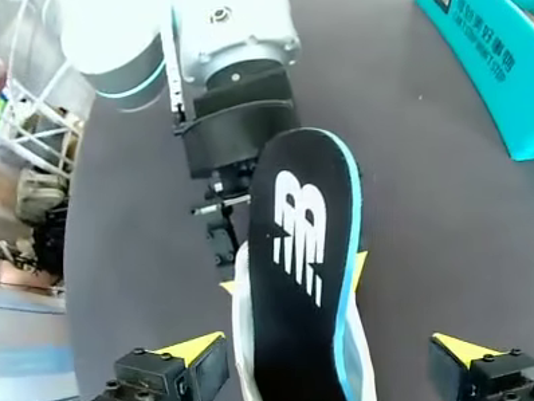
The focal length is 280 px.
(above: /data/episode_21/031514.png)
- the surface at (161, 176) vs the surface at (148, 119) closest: The surface at (161, 176)
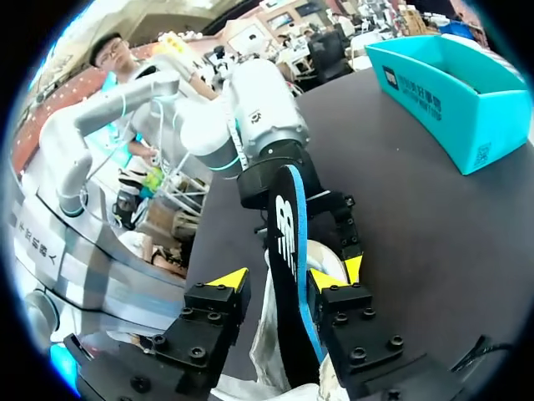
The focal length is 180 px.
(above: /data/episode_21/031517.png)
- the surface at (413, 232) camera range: 181 millimeters
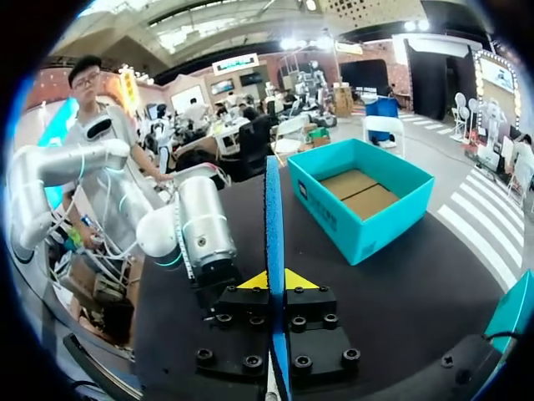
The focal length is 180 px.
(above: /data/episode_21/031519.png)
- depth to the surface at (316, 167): 621 millimeters
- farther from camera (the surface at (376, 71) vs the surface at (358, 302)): The surface at (376, 71)
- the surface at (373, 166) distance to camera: 559 millimeters
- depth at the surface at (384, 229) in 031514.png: 251 millimeters
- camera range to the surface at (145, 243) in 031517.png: 1376 millimeters
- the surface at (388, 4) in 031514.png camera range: 373 millimeters
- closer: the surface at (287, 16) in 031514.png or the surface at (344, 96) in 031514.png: The surface at (287, 16) in 031514.png
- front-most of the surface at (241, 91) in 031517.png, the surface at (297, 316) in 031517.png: The surface at (297, 316) in 031517.png
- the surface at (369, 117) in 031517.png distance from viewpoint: 333 millimeters
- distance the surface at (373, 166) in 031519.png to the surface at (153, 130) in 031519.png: 3021 millimeters
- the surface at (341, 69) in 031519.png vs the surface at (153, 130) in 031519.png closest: The surface at (153, 130) in 031519.png
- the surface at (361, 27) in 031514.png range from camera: 360 millimeters
